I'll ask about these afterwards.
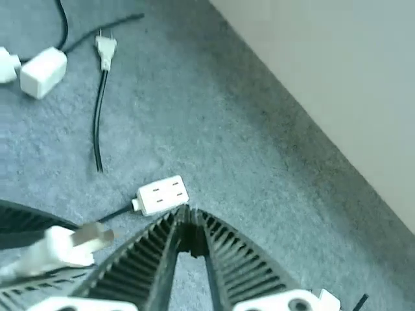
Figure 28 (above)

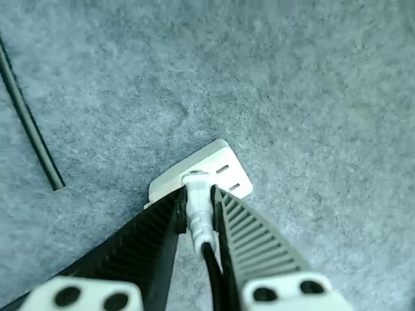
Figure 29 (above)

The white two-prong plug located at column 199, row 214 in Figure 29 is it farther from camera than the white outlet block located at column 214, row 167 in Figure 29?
no

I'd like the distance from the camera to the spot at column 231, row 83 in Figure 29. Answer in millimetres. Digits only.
153

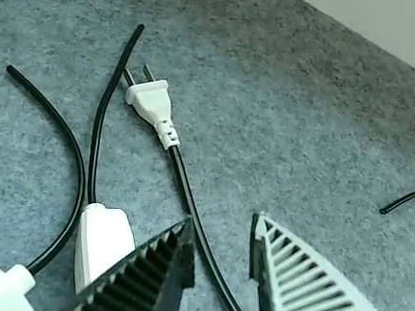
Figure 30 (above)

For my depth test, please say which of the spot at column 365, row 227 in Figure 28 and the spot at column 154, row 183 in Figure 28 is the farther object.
spot at column 365, row 227 in Figure 28

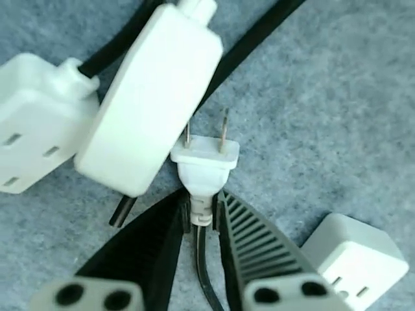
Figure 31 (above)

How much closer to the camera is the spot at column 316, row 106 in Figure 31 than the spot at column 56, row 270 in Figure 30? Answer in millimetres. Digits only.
92

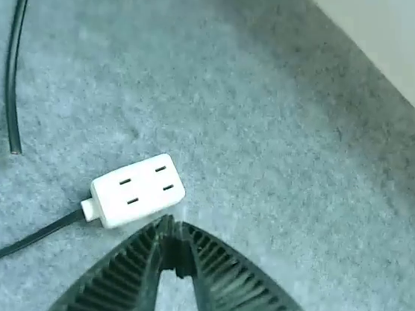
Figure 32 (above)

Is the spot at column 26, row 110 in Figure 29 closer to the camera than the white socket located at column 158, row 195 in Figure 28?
yes

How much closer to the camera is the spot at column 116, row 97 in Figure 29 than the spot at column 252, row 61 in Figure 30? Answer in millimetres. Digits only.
155

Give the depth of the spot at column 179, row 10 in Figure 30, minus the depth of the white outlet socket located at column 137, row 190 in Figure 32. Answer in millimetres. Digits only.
108

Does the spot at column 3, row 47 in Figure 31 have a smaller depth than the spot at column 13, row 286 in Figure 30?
yes

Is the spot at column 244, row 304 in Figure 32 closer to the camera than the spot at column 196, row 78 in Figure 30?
yes

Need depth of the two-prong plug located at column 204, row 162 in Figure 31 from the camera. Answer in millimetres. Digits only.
100

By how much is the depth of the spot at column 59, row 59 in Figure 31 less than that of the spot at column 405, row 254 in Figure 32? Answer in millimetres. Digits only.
186

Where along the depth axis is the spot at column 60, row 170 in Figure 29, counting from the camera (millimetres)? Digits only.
148

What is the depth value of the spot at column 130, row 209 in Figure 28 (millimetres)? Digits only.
298

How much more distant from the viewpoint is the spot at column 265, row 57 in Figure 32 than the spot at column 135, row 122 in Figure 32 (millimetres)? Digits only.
64

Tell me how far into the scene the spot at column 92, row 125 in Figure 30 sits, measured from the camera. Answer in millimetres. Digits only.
231

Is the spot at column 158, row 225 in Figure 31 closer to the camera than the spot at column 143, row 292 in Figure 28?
no

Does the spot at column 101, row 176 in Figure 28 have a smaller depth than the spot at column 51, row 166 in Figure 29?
no

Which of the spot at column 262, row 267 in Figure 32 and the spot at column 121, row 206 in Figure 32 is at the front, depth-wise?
spot at column 121, row 206 in Figure 32

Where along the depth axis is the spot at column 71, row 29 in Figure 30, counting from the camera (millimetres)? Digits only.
259

